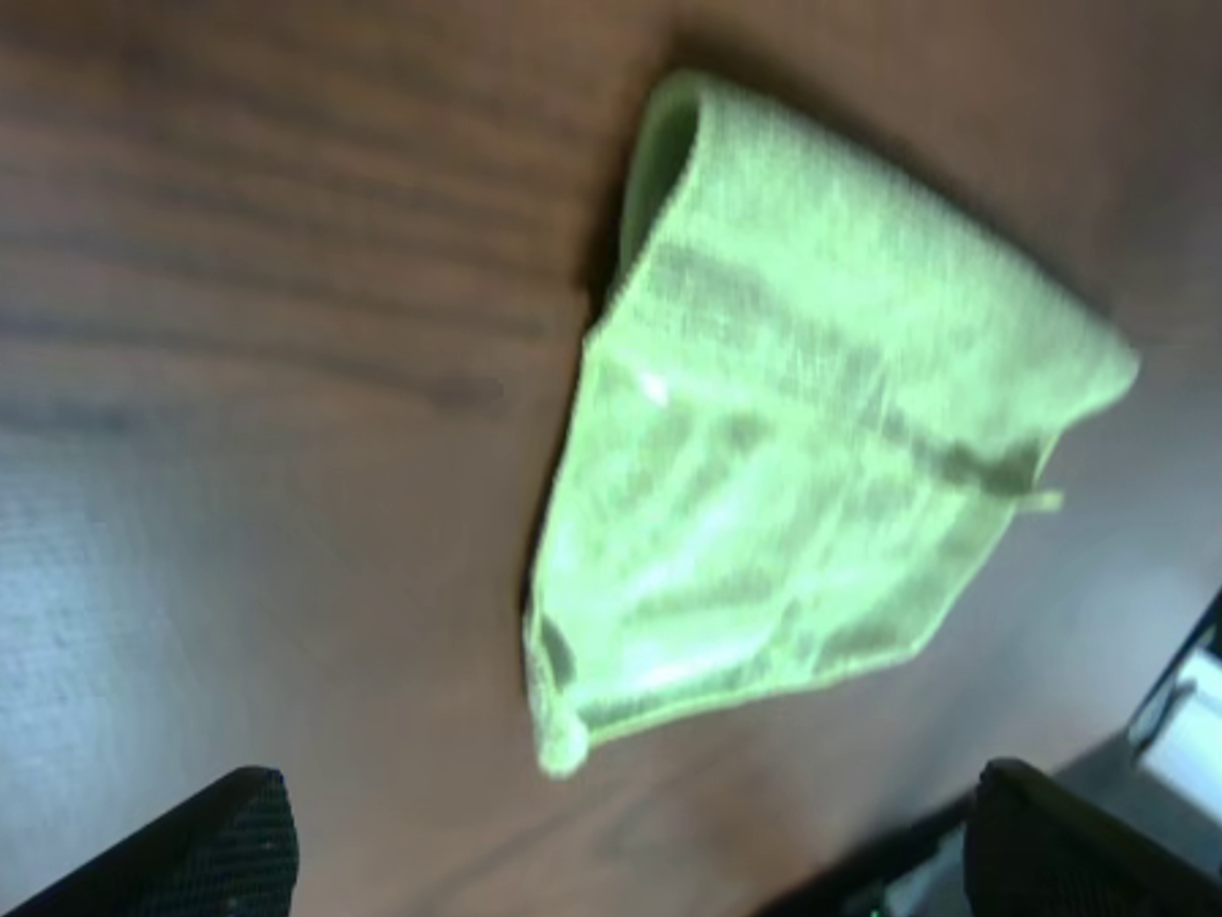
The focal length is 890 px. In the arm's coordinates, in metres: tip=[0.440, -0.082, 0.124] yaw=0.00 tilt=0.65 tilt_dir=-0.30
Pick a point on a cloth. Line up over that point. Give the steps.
Cloth: at (845, 365)
Spot straight below the gripper: (229, 338)
Error right in the image ≈ 0.198 m
Error up in the image ≈ -0.066 m
Image right, in the arm's axes = (cos(yaw), sin(yaw)) = (cos(0.00), sin(0.00)) = (1.000, 0.000)
Image up, in the arm's axes = (-sin(yaw), cos(yaw)) = (0.000, 1.000)
Move = error right * image right + error up * image up = 0.198 * (1.000, 0.000) + (-0.066) * (0.000, 1.000) = (0.198, -0.066) m
Target = tip + move = (0.440, -0.082) + (0.198, -0.066) = (0.638, -0.148) m
Distance to move = sqrt(0.198^2 + (-0.066)^2) = 0.209 m
Lined up to begin with (within 0.02 m)? 0.209 >= 0.02, so no
